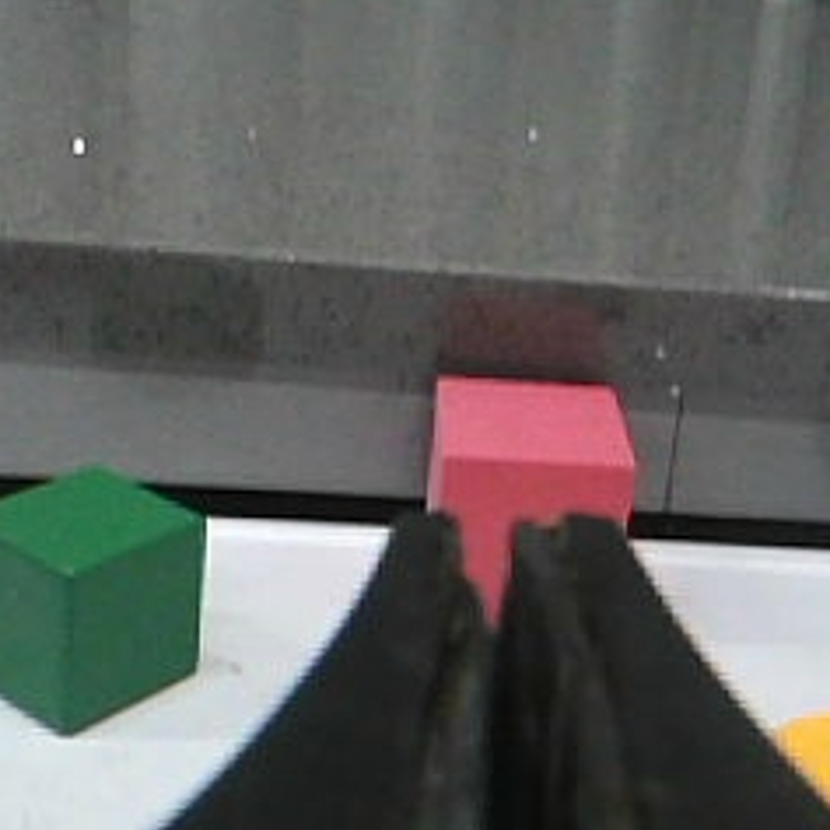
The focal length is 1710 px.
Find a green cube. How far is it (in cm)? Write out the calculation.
Position in the image: (82, 569)
Opposite edges: (84, 471), (84, 726)
Span in pixels = 726 − 471 = 255 px
Real span ≈ 7.2 cm
Depth = focal length × real span / span in pixels = 1710 × 7.2 / 255 = 48.3 cm
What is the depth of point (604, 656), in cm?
9.9
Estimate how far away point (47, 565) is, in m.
0.452
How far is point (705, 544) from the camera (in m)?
0.612
